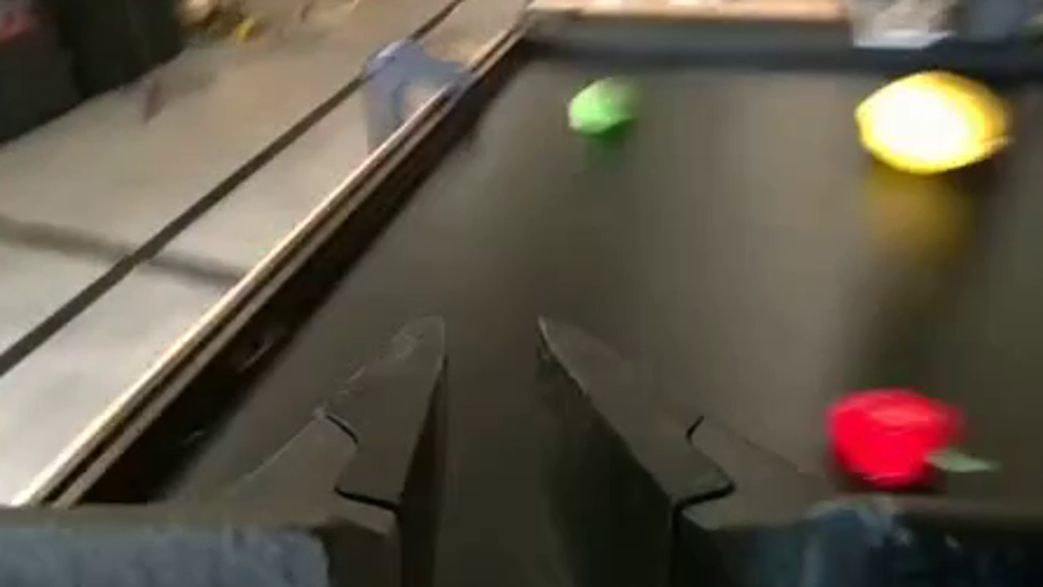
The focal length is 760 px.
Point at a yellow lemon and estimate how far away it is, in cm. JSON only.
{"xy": [934, 122], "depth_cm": 43.2}
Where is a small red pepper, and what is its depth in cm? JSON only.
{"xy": [894, 426], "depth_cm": 26.6}
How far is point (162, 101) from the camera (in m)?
3.08
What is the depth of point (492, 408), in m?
0.32
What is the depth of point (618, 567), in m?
0.07
